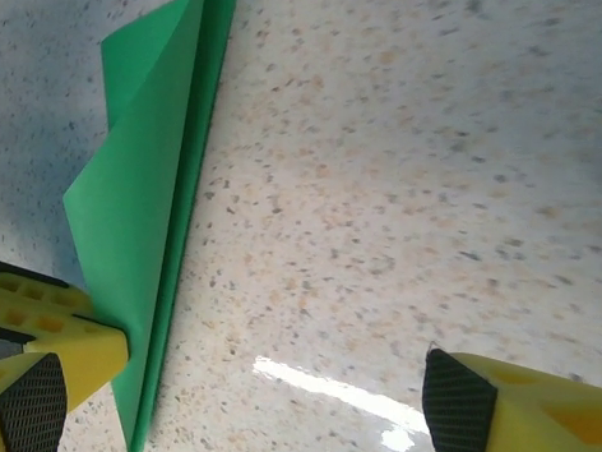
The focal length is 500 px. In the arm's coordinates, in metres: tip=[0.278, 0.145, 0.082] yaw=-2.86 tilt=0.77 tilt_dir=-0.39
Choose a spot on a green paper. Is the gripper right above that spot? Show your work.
Green paper: at (129, 203)
Going straight down, the gripper lands at: (394, 302)
Offset right in the image ≈ -0.078 m
Offset up in the image ≈ 0.031 m
Image right, in the arm's axes = (cos(yaw), sin(yaw)) = (cos(-2.86), sin(-2.86)) = (-0.961, -0.278)
Image up, in the arm's axes = (-sin(yaw), cos(yaw)) = (0.278, -0.961)
Move = offset right · image right + offset up · image up = -0.078 · (-0.961, -0.278) + 0.031 · (0.278, -0.961) = (0.084, -0.008) m
Target = tip + move = (0.278, 0.145) + (0.084, -0.008) = (0.362, 0.137) m
Distance to move = √(0.084² + (-0.008)²) = 0.084 m
Lined up (within 0.02 m)? 0.084 ≥ 0.02, so no
